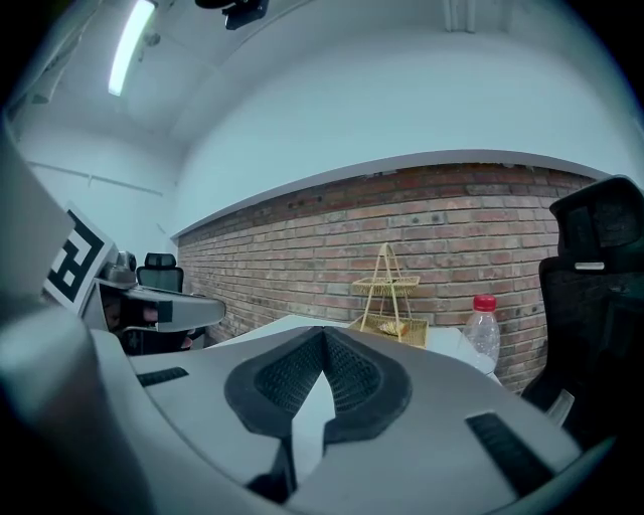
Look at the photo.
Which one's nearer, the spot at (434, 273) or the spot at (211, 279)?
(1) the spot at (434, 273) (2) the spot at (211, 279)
(1) the spot at (434, 273)
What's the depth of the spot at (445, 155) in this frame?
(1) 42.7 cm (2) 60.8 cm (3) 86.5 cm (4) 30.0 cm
(1) 42.7 cm
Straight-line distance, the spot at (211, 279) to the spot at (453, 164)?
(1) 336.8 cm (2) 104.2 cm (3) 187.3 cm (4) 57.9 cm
(3) 187.3 cm
